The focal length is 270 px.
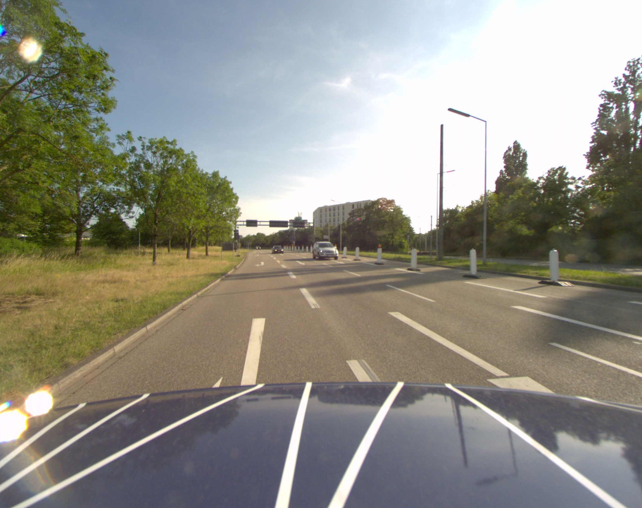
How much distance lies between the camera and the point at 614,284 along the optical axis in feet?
32.0

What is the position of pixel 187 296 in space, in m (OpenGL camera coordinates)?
(-4.16, -1.29, -8.25)

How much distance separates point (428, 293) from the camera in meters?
9.28

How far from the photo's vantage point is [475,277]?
1188 centimetres

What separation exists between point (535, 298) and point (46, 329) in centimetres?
1243

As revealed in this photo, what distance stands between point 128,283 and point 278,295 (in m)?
7.19

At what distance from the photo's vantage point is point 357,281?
487 inches

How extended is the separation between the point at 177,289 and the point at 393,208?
207 feet

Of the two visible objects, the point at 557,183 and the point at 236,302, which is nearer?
the point at 236,302

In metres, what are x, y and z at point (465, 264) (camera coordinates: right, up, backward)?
(10.46, -0.72, -20.32)

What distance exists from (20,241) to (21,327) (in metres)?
34.7

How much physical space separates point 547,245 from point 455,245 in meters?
23.8

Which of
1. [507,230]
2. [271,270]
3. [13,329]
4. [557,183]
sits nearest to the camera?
[13,329]

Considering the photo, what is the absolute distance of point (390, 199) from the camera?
2705 inches

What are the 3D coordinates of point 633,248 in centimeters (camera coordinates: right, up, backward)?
(2748, 51, -2518)

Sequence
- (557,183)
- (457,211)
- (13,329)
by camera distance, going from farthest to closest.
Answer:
(457,211)
(557,183)
(13,329)

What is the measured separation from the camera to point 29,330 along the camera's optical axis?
5.06m

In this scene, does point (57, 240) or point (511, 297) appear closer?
point (511, 297)

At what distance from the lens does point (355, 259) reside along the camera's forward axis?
96.4 feet

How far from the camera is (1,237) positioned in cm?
2608

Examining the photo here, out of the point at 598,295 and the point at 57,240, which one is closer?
the point at 598,295

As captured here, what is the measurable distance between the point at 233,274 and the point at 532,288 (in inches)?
552

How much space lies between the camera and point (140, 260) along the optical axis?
70.5ft
